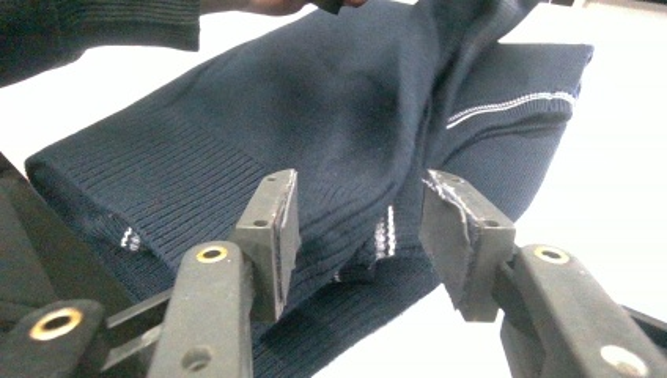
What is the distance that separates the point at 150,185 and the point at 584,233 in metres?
0.226

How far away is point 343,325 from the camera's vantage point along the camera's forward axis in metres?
0.142

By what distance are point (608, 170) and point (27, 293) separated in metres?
0.376

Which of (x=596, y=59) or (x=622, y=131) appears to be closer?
(x=622, y=131)

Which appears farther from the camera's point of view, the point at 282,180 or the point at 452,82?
the point at 452,82

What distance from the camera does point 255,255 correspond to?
75 millimetres

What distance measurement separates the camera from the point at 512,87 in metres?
0.228

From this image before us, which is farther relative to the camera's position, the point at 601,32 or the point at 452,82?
the point at 601,32

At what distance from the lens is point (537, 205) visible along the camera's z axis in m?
0.192

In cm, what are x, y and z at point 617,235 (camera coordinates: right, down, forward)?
(15.0, 2.5, 17.9)

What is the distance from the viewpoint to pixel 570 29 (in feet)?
1.192

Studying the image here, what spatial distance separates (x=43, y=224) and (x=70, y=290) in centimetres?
6.3

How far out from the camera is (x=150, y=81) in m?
0.321

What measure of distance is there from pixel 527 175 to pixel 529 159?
13mm

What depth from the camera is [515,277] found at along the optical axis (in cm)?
6.8

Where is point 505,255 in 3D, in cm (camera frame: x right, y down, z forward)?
(3.7, 1.5, 7.4)

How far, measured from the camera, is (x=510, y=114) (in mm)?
214
